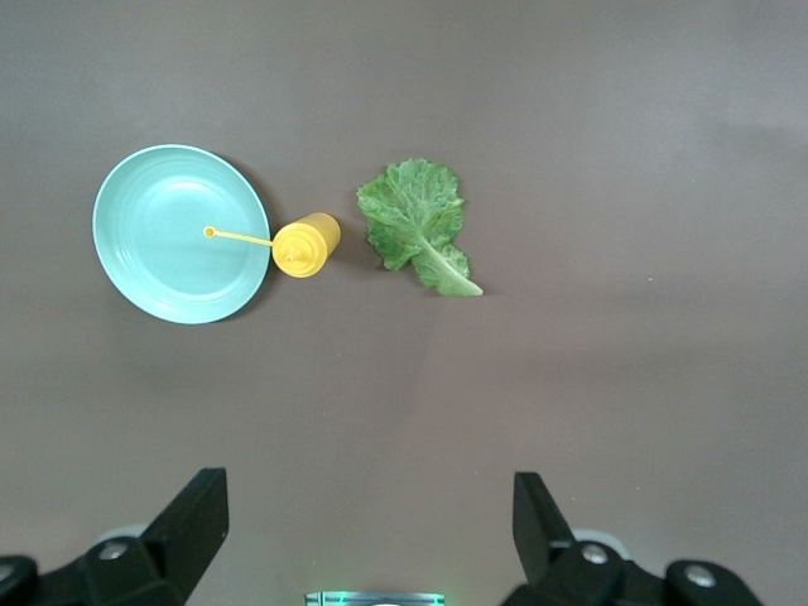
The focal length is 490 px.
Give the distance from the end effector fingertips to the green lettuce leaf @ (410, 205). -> 16.2 in
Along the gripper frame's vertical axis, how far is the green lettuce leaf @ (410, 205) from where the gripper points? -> up 4.9 in
